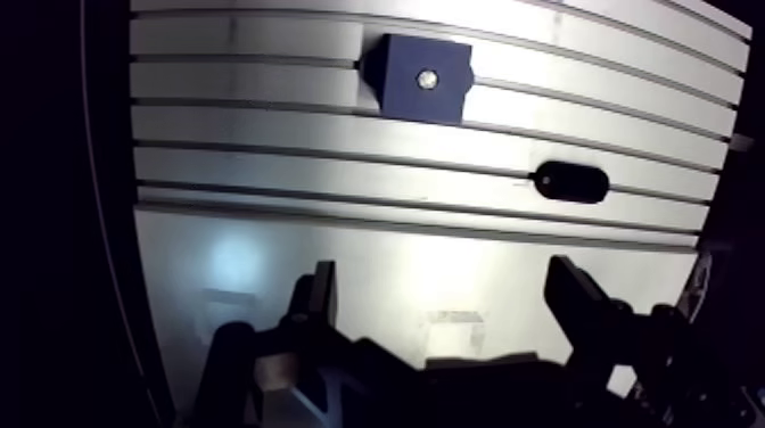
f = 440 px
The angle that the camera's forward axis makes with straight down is 22°.
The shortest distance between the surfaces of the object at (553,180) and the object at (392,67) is 13.7 centimeters.
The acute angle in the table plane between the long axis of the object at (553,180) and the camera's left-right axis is 0°.
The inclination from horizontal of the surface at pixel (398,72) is 1°.
